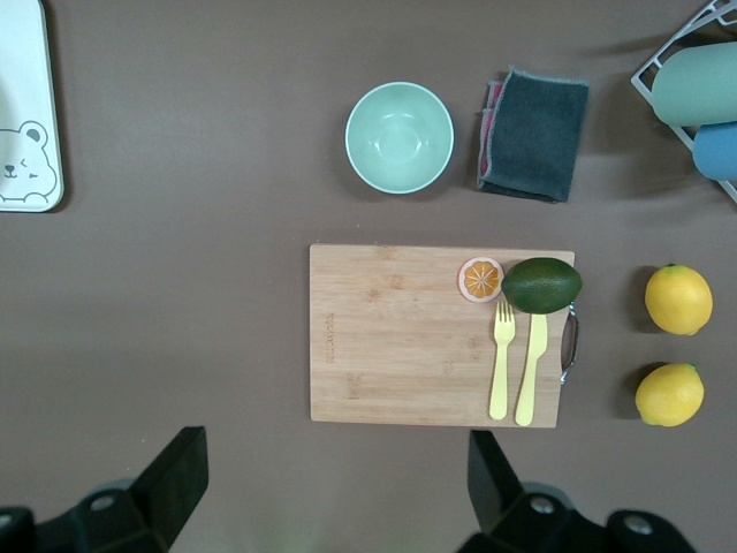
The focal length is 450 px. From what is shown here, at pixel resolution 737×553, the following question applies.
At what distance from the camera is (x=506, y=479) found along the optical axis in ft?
0.380

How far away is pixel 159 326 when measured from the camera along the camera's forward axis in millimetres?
597

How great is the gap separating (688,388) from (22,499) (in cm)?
91.8

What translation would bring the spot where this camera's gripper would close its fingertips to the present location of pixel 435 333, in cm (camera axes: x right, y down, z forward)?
(9.3, 1.1, 40.9)

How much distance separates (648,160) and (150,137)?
24.30 inches

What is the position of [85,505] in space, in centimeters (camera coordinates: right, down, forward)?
(-6.7, 5.3, 10.4)

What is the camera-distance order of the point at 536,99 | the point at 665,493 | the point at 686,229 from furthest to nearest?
the point at 665,493, the point at 686,229, the point at 536,99

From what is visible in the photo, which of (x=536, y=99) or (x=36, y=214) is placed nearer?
(x=536, y=99)

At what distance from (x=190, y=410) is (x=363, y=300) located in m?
0.292

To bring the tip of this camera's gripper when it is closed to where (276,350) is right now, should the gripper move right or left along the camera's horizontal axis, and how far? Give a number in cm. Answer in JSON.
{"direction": "left", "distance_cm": 11.6}

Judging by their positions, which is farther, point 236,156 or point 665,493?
point 665,493

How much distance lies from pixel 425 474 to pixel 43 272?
587 mm

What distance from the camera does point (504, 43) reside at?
0.522 metres

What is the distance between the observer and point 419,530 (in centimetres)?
63.9

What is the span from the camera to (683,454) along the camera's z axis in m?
0.606

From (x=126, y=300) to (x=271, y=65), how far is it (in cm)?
35.8

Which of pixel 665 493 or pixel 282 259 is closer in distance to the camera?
pixel 282 259

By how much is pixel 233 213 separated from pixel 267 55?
195 mm

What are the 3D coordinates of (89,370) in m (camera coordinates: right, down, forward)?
(-0.390, 0.127, 0.610)

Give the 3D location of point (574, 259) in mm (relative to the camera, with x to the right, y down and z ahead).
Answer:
(257, -24, 563)

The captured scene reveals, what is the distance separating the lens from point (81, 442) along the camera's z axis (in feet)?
2.067

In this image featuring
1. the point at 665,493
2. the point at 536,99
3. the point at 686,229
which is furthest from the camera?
the point at 665,493

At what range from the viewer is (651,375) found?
1.840ft

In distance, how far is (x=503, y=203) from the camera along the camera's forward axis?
55.4cm

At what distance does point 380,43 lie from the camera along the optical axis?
1.727 feet

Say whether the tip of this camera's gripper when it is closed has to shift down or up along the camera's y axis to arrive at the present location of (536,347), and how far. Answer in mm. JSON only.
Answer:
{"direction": "down", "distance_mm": 28}

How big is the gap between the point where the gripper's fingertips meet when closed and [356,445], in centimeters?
48.6
